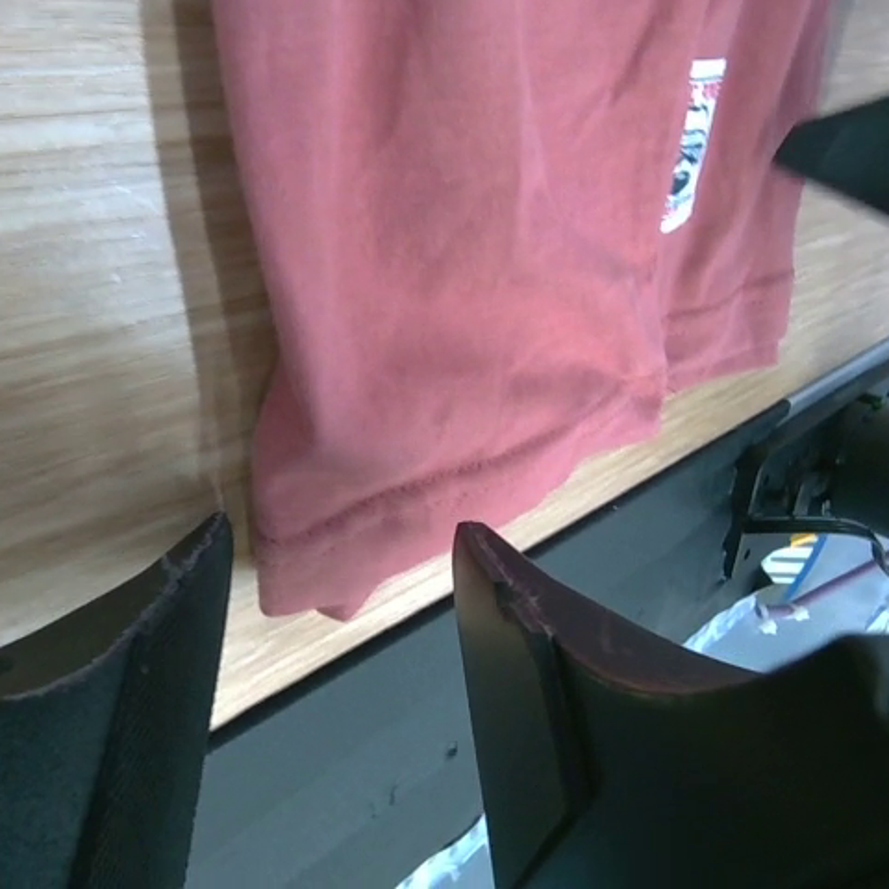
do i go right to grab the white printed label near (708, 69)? Yes
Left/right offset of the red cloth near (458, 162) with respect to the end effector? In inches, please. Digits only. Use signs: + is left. -0.9
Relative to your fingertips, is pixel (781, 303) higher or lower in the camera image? Higher
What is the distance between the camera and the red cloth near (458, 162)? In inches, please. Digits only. 5.4
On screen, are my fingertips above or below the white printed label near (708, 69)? Below
